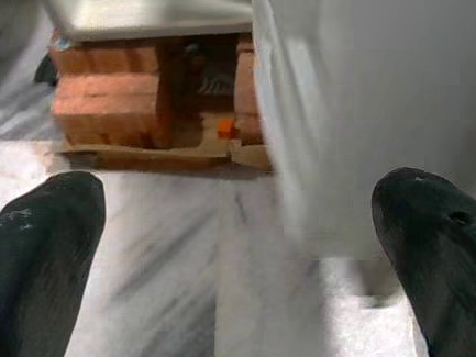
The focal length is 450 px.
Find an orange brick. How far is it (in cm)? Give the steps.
Position in the image: (246, 100)
Edges: (246, 53), (246, 114)
Size in pixels = 114 - 53 = 61 px
True size ≈ 10.3 cm
Distance from the camera = focal length × true size / size in pixels = 450 × 10.3 / 61 = 76.0 cm
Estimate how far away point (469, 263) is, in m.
0.067
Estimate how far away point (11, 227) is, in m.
0.068
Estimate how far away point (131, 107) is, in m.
0.804
